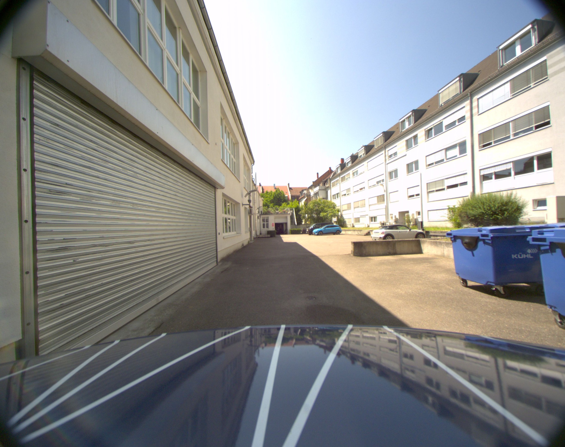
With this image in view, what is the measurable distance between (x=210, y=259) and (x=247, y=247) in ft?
26.1

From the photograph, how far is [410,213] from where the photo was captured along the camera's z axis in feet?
81.4

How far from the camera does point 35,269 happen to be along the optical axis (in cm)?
204

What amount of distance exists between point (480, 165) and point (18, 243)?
2519 centimetres

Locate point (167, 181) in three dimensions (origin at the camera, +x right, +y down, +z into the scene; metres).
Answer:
(-2.69, -1.01, 4.60)

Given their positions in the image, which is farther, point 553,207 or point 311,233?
point 311,233

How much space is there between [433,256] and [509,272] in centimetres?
508

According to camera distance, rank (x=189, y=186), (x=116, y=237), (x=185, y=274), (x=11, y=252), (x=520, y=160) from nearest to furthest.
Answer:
(x=11, y=252)
(x=116, y=237)
(x=185, y=274)
(x=189, y=186)
(x=520, y=160)

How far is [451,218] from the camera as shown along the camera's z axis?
17333 mm

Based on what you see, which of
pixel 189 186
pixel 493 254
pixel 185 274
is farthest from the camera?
pixel 189 186

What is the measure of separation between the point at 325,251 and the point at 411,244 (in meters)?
4.56

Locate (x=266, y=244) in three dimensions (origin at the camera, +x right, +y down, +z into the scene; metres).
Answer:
(-1.52, 1.64, 17.30)

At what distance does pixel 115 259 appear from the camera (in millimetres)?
3086

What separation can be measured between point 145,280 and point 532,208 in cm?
2274

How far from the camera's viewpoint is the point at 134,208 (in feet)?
11.5

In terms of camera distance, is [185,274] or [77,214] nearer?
[77,214]

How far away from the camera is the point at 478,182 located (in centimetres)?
1722

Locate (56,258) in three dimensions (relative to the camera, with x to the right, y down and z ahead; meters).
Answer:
(-2.60, 0.37, 2.27)

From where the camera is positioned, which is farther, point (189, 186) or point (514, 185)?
point (514, 185)

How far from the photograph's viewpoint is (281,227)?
48926mm

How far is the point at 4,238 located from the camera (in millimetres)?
1812

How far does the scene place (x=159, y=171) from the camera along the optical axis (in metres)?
4.27

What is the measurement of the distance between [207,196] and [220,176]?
951mm
